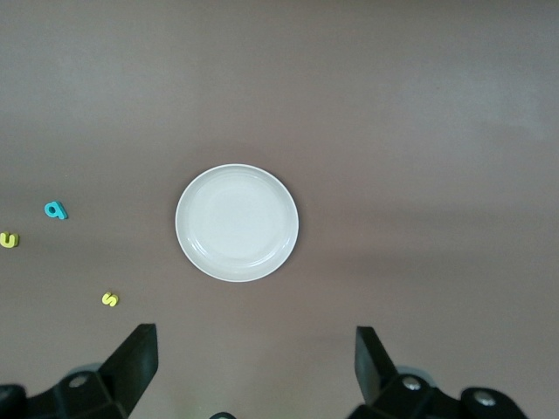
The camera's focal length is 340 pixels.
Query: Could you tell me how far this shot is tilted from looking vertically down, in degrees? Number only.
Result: 13
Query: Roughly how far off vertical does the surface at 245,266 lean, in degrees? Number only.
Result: 68
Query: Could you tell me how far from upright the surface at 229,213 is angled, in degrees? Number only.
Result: 89
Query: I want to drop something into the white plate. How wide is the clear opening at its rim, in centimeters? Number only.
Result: 18.8
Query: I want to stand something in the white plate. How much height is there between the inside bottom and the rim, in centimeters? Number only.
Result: 1.9
